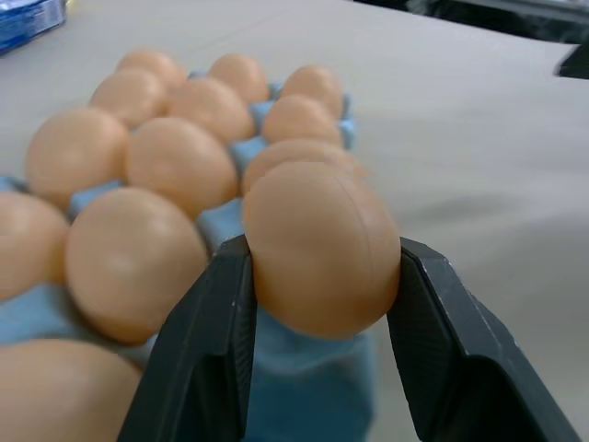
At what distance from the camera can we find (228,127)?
6.92 inches

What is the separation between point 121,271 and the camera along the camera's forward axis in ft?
0.33

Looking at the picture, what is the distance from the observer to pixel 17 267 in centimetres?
10.7

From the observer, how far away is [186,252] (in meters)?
0.12

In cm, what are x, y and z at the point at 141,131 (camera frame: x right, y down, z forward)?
(-6.2, -3.7, 14.8)

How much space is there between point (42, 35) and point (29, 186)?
1.053 ft

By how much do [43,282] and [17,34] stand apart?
333 mm

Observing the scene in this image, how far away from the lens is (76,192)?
14.1 cm

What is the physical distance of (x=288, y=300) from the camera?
0.269 feet

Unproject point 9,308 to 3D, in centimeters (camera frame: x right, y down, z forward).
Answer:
(-7.9, 2.4, 10.0)

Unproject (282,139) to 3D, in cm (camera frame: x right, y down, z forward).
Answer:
(-0.5, -3.9, 17.0)

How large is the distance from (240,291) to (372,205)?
0.04 meters

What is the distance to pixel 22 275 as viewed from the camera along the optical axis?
0.11m

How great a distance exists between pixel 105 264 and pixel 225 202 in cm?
5.4

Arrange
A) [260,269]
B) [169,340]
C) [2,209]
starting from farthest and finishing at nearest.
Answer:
[2,209] > [260,269] > [169,340]

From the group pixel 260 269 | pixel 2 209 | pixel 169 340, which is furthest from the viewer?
pixel 2 209

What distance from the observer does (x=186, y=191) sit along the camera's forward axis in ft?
0.45

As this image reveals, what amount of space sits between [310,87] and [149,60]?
0.348ft

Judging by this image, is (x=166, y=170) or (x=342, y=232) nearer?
(x=342, y=232)

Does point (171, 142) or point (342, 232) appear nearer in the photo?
point (342, 232)

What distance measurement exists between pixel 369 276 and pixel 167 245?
0.202 ft

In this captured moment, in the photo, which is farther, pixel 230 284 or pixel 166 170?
pixel 166 170

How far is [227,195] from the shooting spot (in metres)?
0.14
